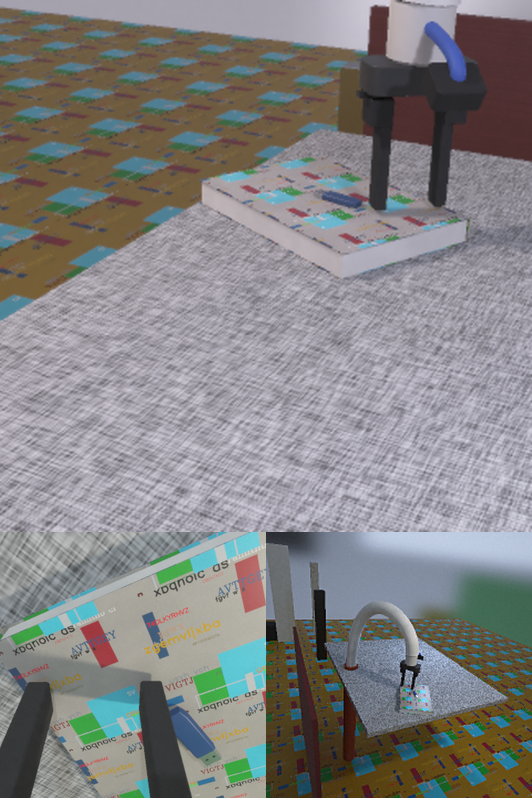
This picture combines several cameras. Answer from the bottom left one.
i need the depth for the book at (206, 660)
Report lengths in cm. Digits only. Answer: 16.6
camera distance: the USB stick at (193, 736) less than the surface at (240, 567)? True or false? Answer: false
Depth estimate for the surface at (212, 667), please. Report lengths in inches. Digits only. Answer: 6.6
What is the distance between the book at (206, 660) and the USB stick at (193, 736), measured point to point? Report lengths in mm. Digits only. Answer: 52
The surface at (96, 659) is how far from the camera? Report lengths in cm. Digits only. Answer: 16.1
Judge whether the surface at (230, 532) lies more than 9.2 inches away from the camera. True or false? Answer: false
